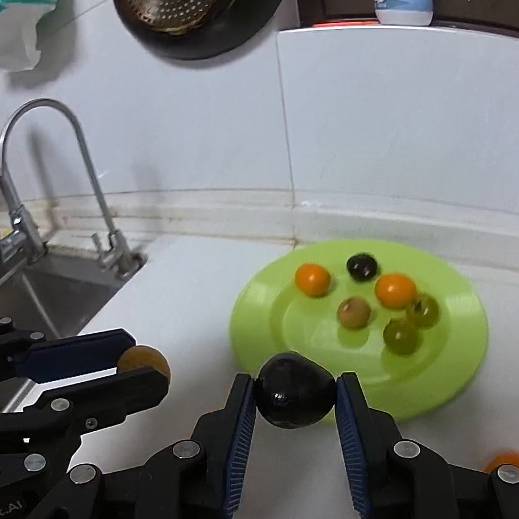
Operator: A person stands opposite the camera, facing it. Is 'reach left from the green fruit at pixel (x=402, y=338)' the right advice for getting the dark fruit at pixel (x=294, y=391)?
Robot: no
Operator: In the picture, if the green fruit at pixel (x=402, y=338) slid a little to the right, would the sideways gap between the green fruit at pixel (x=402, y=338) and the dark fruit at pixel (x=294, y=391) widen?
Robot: yes
